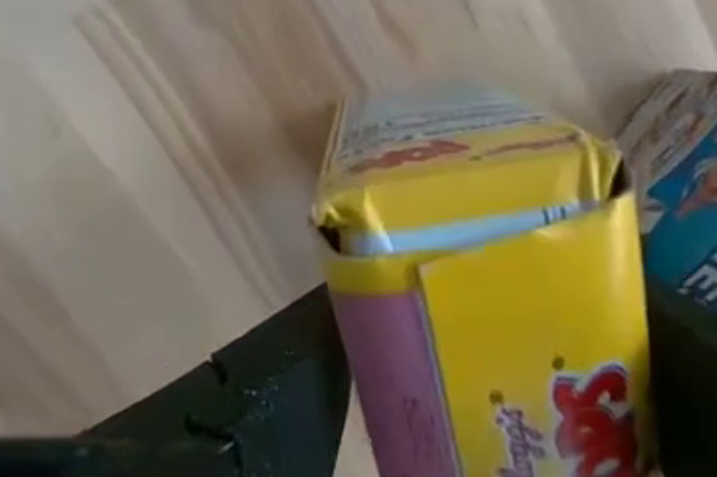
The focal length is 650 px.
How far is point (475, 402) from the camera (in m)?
0.082
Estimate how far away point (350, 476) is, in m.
0.223
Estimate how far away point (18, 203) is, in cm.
18.4
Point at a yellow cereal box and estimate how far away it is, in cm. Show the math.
Position in the image: (475, 213)
Edge pixels: (342, 336), (642, 306)
Apparent span = √((642 − 342)² + (336 − 306)²) = 301 px
Physical span ≈ 3.9 cm
Depth = focal length × physical span ÷ apparent span = 650 × 3.9 ÷ 301 = 8.4 cm
